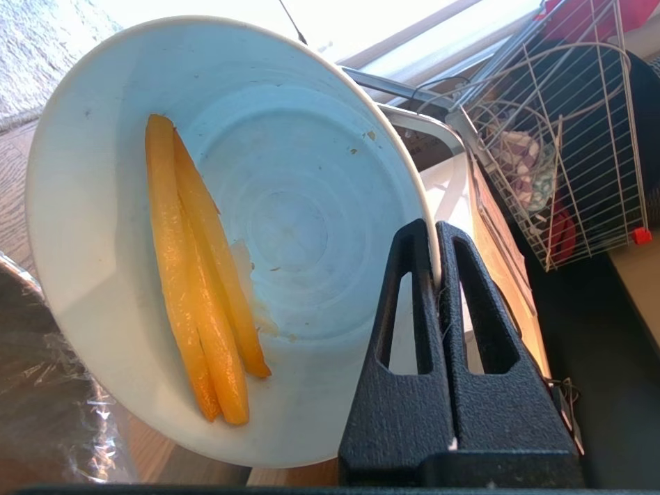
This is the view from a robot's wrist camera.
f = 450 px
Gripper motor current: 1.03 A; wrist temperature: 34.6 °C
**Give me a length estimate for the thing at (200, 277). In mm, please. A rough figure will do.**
My estimate is 103 millimetres.

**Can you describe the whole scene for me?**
A black gripper is holding the rim of a round, pale container with a few long, yellow-orange strips of food inside. Bright light comes in at the top, and a wire basket with some items in it is at the upper right. Some shiny, clear plastic is at the lower left.

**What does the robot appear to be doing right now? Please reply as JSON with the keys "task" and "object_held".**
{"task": "holding or moving a container with food in it", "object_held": "white container"}

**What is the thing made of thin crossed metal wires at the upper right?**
It is a wire basket.

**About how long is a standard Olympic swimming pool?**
50 metres

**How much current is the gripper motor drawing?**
The gripper motor is drawing 1.03 A.

